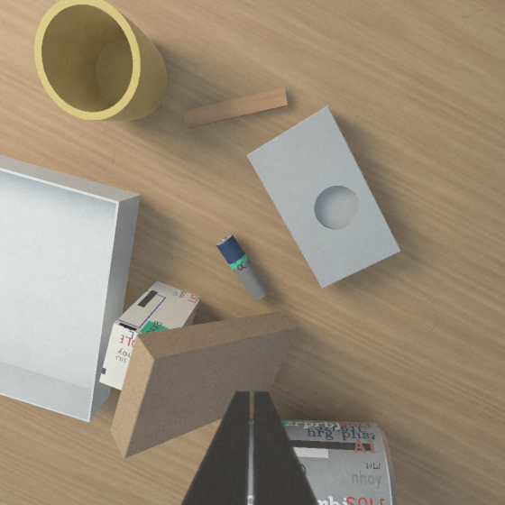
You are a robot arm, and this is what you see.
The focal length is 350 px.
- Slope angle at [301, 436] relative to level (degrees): 87
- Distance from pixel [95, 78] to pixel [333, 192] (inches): 6.9
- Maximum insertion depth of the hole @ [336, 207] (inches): 0.2
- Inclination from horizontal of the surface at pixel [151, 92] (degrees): 86
